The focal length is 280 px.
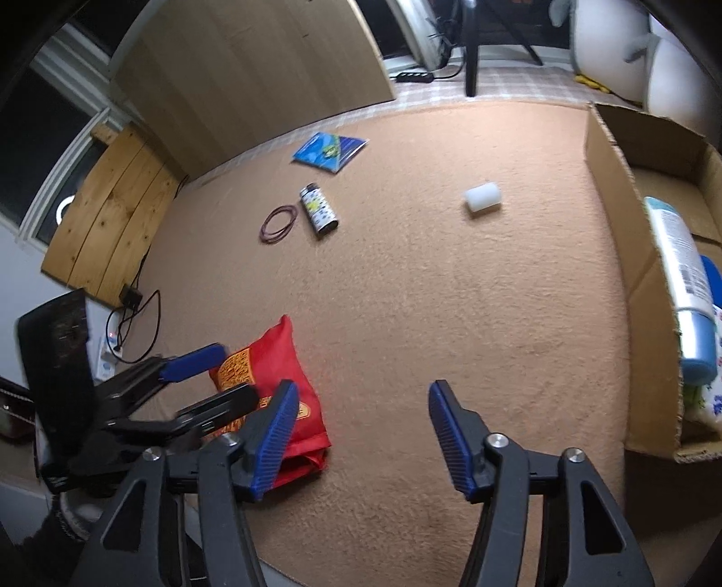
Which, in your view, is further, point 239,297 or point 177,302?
point 177,302

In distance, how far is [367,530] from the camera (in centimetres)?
15.2

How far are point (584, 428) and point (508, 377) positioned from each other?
6.4cm

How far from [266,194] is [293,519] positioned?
0.381 metres

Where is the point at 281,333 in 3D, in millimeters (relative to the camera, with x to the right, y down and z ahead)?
(-61, 16, 206)

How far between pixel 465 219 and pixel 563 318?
0.109m

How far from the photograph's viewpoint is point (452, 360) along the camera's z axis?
0.174 meters

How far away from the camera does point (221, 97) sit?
34.9 centimetres

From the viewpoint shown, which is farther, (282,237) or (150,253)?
(150,253)

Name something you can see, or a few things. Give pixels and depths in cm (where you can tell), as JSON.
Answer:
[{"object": "cardboard box", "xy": [605, 190]}, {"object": "small can", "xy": [319, 209], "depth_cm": 26.6}, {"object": "little white roll", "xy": [483, 198], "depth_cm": 19.2}, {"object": "blue packet", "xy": [329, 151], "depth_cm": 30.9}]

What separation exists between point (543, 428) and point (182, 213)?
68.9cm

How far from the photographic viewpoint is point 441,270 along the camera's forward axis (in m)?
0.199

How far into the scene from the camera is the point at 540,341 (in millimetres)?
152

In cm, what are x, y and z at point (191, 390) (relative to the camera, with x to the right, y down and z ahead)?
(-20.4, 9.2, 27.8)

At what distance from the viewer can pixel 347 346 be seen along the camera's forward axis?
211 millimetres

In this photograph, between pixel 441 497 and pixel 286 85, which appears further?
pixel 286 85

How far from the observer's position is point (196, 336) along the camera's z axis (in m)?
0.306

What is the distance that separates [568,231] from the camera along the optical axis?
16.3 cm
